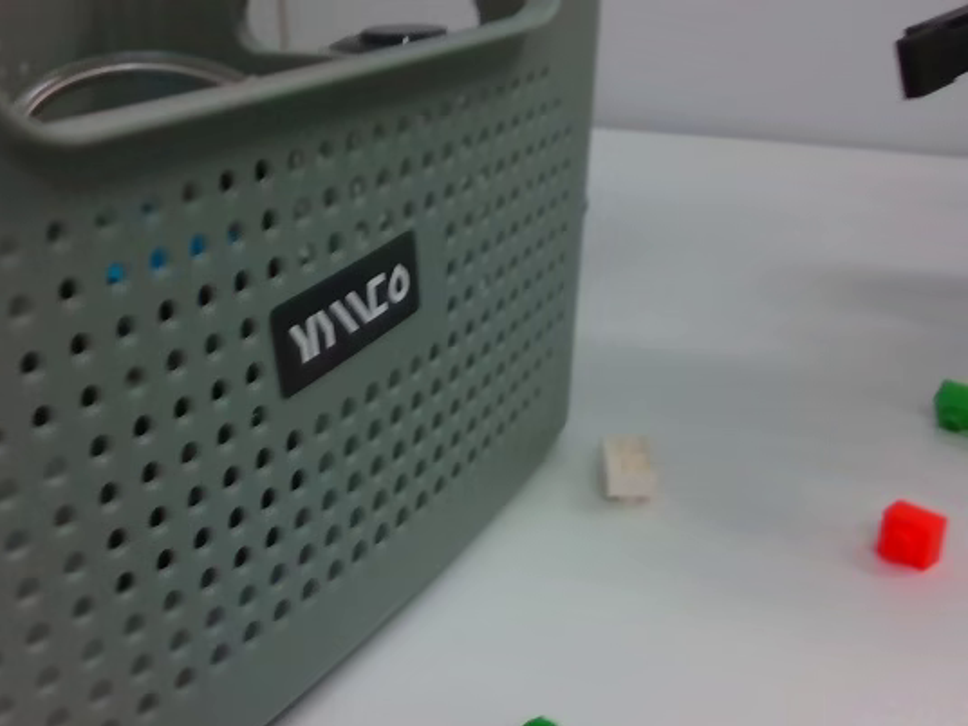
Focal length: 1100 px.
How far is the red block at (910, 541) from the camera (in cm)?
34.1
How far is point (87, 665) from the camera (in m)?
0.217
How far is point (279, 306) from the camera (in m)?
0.235
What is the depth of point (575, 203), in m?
0.367
